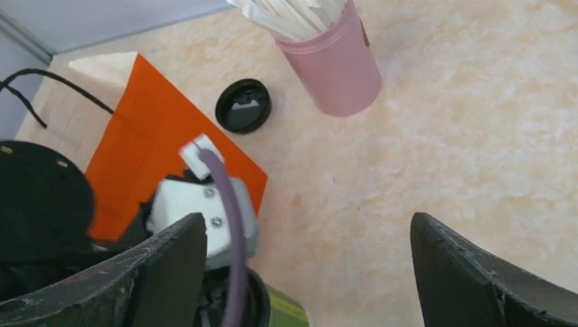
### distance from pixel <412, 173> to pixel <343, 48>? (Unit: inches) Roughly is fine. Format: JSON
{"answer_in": 7}

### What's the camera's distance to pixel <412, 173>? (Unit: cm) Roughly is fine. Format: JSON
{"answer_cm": 55}

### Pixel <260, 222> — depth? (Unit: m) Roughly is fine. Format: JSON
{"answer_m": 0.61}

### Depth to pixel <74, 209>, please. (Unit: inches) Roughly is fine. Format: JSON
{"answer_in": 8}

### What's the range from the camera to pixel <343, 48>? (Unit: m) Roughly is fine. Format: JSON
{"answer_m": 0.53}

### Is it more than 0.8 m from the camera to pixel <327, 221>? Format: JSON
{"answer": false}

